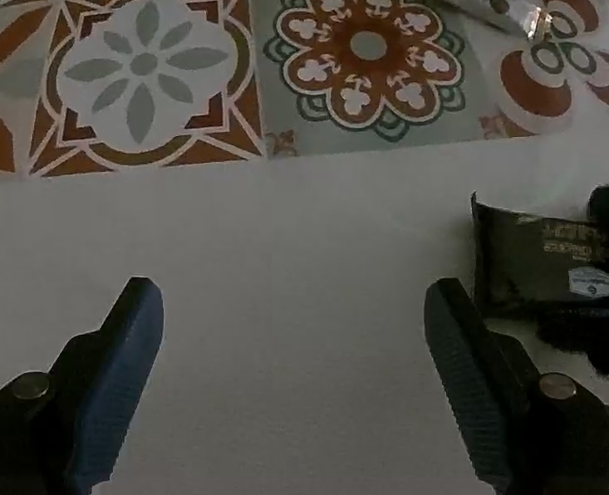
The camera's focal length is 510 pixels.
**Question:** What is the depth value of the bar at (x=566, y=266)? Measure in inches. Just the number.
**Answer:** 5.9

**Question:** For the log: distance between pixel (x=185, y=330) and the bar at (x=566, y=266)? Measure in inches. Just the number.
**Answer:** 4.8

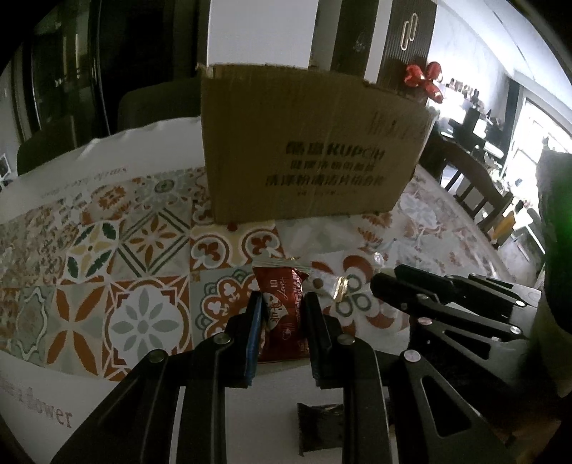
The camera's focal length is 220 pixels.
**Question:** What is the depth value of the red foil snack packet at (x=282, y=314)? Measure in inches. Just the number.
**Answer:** 4.3

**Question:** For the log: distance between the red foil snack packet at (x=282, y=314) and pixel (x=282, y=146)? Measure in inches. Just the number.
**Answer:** 5.1

